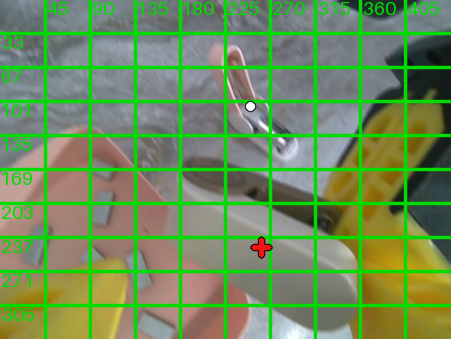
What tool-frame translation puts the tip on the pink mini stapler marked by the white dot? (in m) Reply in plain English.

To get to the pink mini stapler marked by the white dot: 0.015 m right, 0.019 m up and 0.168 m forward.

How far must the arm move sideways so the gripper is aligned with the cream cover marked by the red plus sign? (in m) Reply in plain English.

0.008 m right, more or less.

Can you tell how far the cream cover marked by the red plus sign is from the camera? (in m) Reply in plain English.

Approximately 0.076 m.

